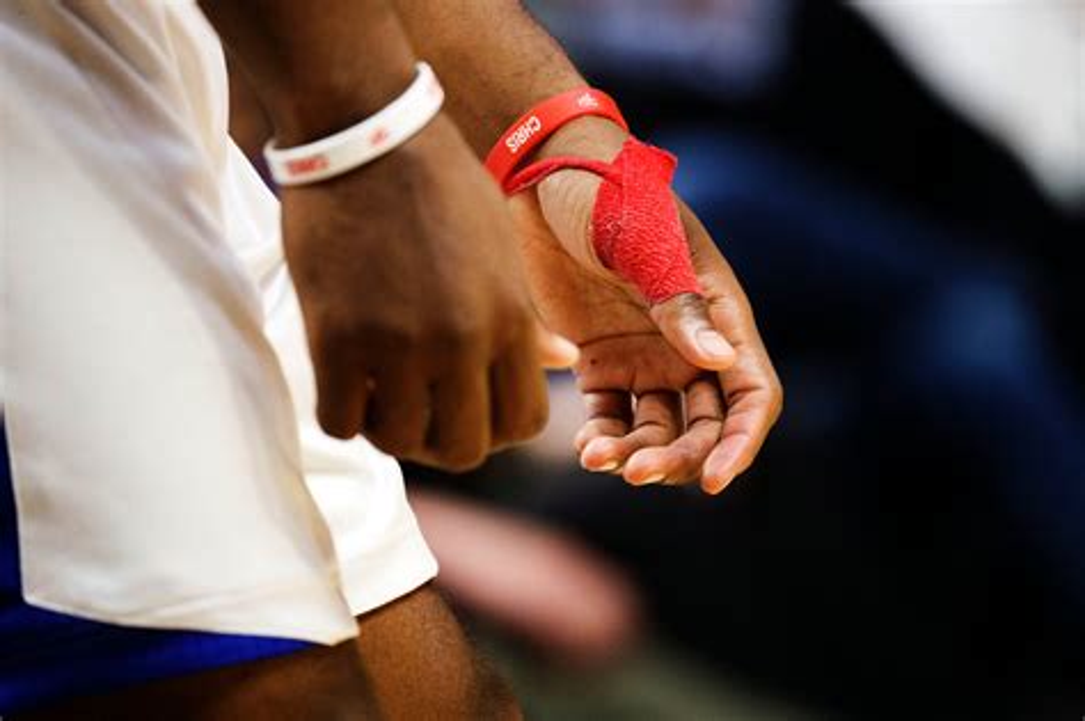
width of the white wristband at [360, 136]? 1.3 centimeters
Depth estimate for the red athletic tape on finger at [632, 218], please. 115.9 centimeters
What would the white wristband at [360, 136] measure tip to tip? 6.5 centimeters
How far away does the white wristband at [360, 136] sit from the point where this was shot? 99.1 centimeters
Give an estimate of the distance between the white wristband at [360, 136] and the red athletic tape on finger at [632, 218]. 19.6 centimeters
